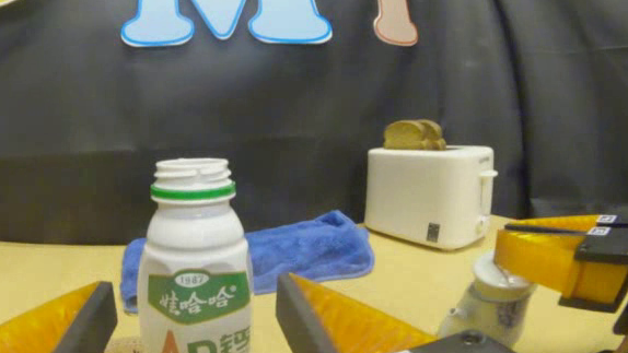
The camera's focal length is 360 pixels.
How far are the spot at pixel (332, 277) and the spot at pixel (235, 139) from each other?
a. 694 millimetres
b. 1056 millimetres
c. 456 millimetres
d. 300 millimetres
d

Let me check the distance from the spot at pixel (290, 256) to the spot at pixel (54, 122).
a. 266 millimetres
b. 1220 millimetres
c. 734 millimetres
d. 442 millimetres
d

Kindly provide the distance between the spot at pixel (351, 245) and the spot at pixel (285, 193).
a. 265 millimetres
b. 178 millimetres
b

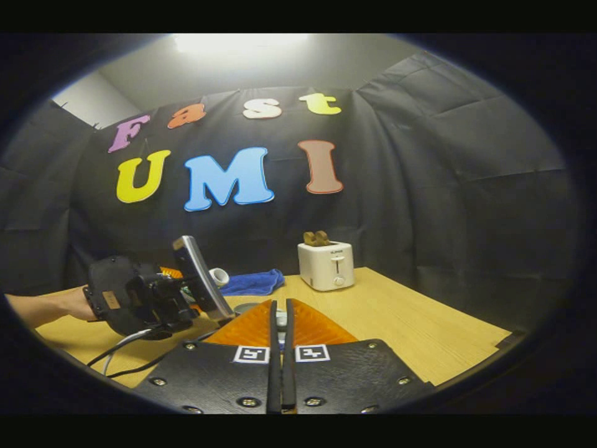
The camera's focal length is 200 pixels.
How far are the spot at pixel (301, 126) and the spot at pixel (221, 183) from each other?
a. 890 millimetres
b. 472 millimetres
b

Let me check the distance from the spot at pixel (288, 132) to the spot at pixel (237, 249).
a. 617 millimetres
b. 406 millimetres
a

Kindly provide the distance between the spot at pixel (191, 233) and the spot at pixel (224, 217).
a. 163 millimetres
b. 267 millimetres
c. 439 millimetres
a

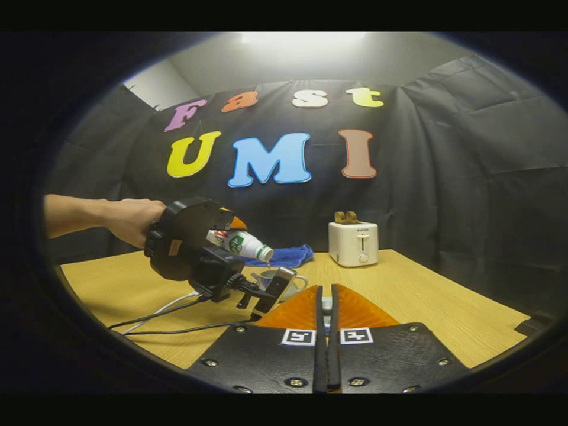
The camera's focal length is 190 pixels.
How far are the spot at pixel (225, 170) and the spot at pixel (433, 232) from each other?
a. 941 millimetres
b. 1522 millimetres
a

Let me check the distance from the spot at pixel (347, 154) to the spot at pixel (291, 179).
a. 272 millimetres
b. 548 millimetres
a

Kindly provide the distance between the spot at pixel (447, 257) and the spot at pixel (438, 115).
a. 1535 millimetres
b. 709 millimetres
b

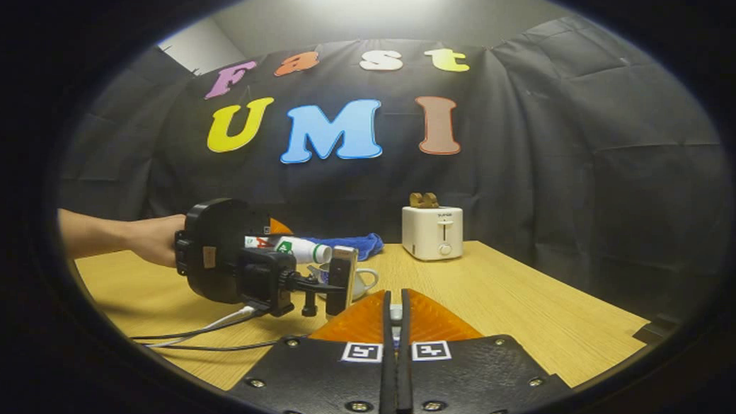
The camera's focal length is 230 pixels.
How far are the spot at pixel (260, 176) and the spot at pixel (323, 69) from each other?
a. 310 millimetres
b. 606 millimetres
b

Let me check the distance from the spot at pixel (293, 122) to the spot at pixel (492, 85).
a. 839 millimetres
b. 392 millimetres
a

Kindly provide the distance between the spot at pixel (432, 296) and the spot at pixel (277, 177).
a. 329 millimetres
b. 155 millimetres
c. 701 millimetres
c

